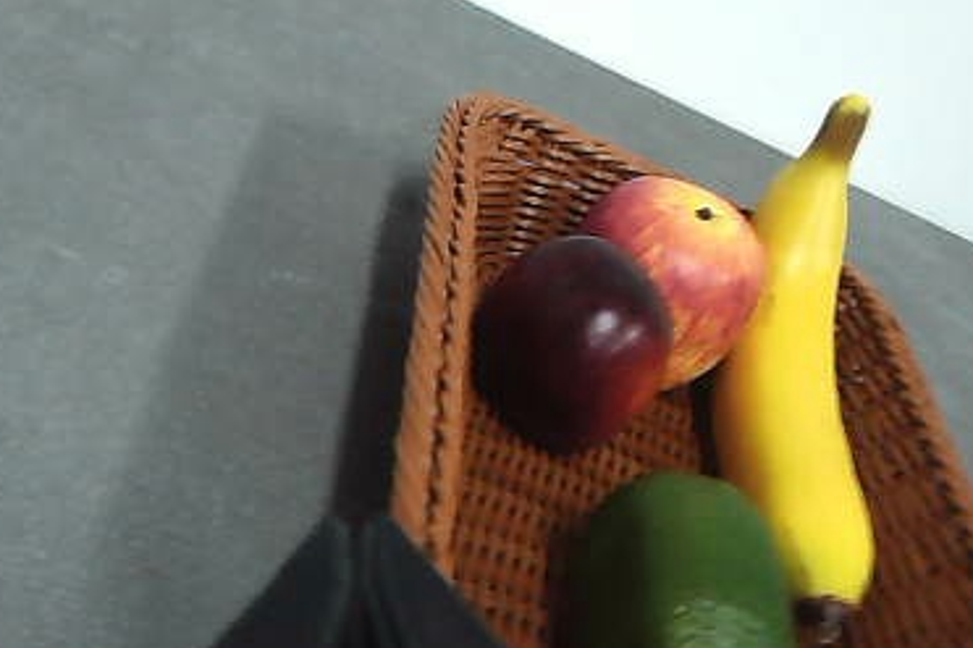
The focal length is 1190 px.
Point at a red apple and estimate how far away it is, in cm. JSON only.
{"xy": [685, 268], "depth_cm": 40.8}
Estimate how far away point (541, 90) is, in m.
0.679
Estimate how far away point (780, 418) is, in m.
0.402
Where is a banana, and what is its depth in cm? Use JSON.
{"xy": [790, 397], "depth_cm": 40.9}
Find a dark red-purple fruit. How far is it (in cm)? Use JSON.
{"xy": [573, 339], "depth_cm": 36.6}
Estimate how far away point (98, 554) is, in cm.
30.1
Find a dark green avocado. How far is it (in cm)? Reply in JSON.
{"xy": [680, 615], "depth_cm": 28.8}
